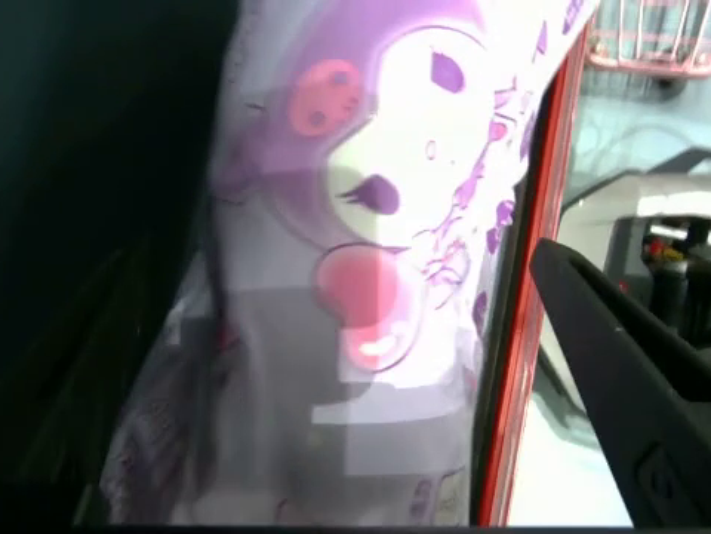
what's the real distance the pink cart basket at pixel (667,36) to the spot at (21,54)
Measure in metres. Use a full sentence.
The distance separating the pink cart basket at pixel (667,36) and the spot at (21,54) is roughly 1.168 m.
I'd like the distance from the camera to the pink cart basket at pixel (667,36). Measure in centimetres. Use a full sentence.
Measured from the camera, the pink cart basket at pixel (667,36) is 103.2 cm away.
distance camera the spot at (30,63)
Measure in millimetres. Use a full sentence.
The distance between the lens and the spot at (30,63) is 233 mm.
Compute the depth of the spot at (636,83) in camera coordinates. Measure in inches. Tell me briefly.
The spot at (636,83) sits 42.2 in from the camera.
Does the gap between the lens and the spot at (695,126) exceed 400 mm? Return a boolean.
true
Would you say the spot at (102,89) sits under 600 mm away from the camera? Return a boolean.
true
